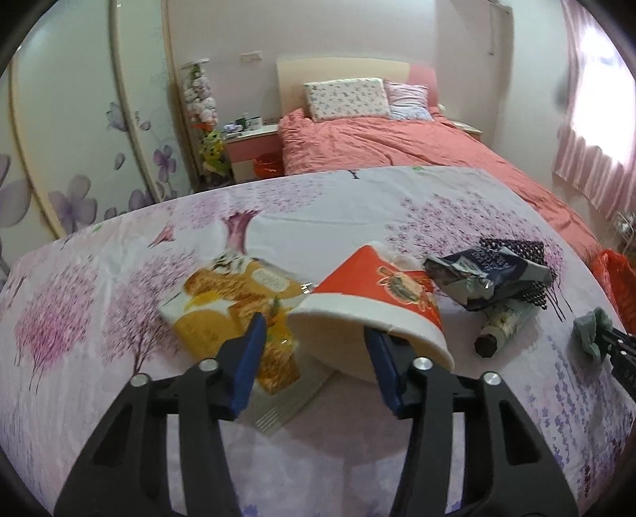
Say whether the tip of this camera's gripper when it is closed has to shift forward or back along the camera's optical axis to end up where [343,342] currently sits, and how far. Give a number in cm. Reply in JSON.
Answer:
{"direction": "back", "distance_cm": 1.9}

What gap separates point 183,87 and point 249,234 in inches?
78.01

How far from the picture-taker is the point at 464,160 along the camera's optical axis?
3.529ft

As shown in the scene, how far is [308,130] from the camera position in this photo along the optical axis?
1361mm

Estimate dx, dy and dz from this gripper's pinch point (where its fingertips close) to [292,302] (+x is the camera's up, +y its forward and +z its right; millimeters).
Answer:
(8, 19, -15)

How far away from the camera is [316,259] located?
0.679ft

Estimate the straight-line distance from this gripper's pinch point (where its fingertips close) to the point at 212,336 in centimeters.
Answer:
6.3

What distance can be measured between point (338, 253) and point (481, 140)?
123.90 inches

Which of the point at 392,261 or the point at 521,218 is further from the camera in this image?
the point at 521,218

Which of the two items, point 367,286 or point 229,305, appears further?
point 229,305

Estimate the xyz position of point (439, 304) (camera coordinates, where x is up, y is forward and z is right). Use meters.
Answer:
(-0.034, 0.164, 0.092)

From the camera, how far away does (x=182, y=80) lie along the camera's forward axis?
135.6 cm

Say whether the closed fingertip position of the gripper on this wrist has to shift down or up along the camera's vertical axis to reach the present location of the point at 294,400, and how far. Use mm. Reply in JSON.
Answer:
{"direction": "down", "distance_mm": 43}

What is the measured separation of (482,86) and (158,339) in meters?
3.21

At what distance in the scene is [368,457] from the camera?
0.314 feet

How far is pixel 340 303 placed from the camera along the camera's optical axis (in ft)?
0.34

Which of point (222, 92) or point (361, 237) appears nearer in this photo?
point (361, 237)

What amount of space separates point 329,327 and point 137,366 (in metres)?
0.15

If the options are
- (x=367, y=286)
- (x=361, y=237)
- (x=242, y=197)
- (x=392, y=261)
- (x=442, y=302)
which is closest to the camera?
(x=367, y=286)

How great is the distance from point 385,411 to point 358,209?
202 millimetres

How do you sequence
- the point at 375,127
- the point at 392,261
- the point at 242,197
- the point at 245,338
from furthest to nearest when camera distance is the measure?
the point at 375,127
the point at 242,197
the point at 392,261
the point at 245,338

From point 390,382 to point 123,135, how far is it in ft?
5.05

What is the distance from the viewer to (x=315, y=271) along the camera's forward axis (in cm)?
19.7

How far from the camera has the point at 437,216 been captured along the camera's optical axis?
0.25 metres

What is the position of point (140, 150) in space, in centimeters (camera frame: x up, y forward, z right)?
(63.2, 104.6, -103.1)

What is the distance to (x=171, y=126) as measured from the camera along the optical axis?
1.45 meters

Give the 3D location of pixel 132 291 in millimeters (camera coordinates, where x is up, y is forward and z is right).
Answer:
(-31, 187, -179)
